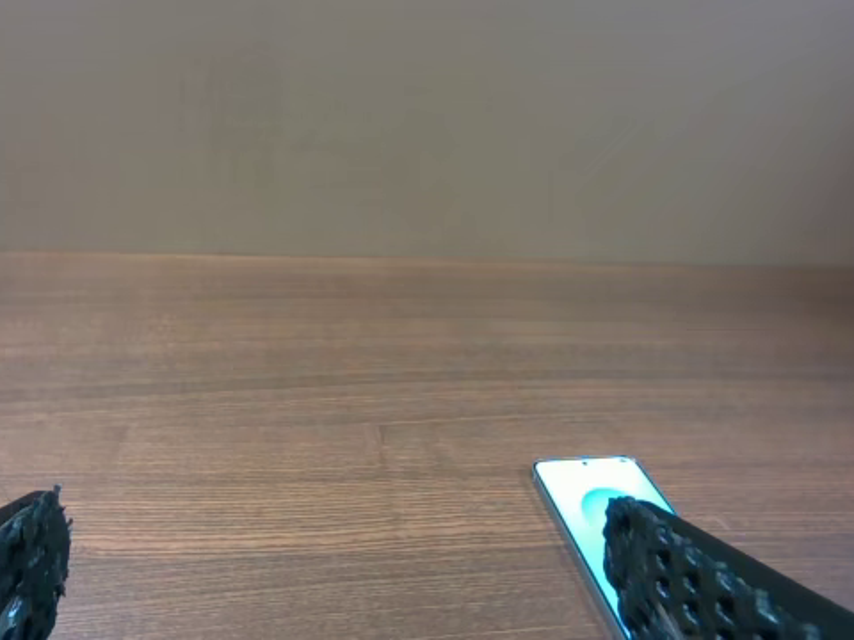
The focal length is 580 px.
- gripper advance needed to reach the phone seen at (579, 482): 0.20 m
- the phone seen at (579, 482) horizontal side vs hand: right
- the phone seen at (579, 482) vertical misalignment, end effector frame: 0.17 m down
